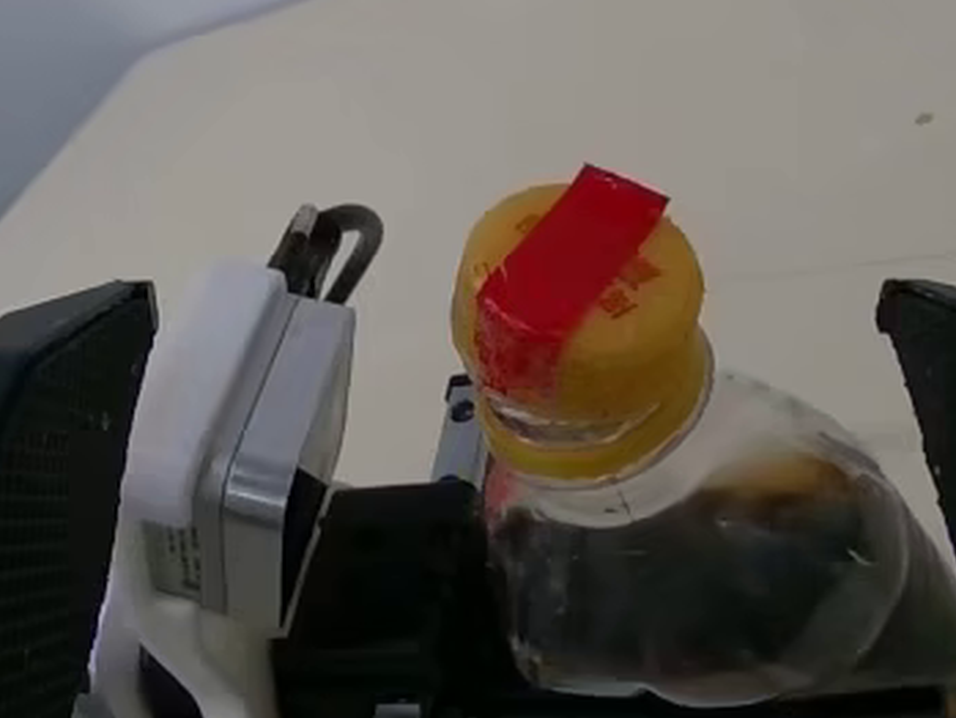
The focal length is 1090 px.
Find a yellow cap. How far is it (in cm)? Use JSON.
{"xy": [634, 360], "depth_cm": 11.2}
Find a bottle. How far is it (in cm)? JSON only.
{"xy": [702, 546], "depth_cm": 13.1}
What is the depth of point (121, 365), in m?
0.095
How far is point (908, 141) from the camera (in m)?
0.365
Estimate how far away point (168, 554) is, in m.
0.144
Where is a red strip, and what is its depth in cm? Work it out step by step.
Pixel: (557, 272)
Opposite edges: (485, 384), (621, 175)
Apparent span = √((621 − 485)² + (384 − 175)²) = 249 px
Actual span ≈ 2.8 cm
Depth = focal length × actual span / apparent span = 1090 × 2.8 / 249 = 12.3 cm
